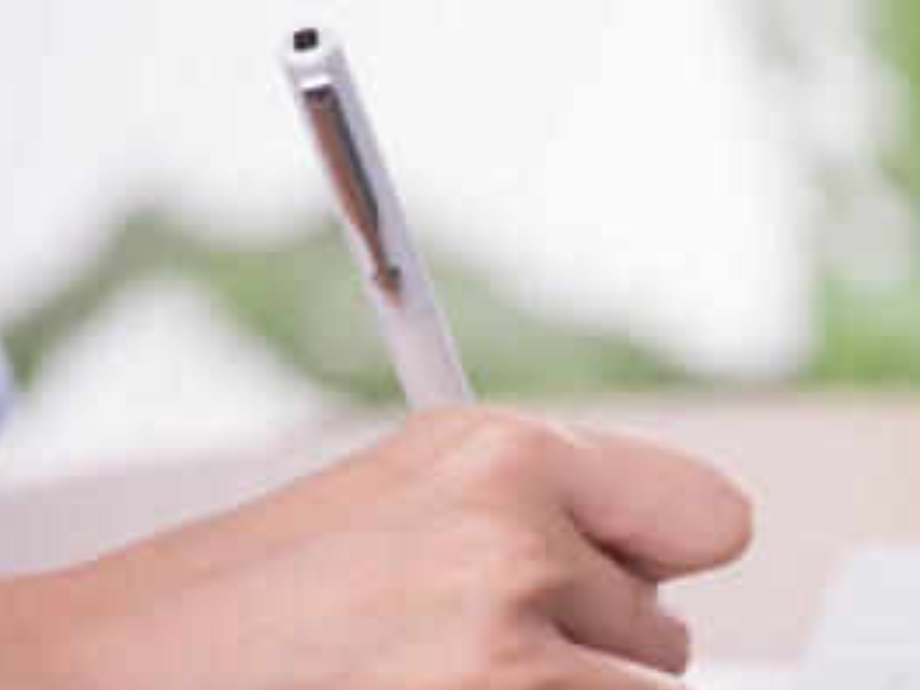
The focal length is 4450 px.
Operator: i need the depth for the pen clip
Robot: 782 millimeters
Operator: How much distance separates the camera from the point at (484, 453)?
Robot: 781 millimeters
Operator: Compare the depth of the point at (799, 530) and the point at (411, 478). Which is farther?
Robot: the point at (799, 530)
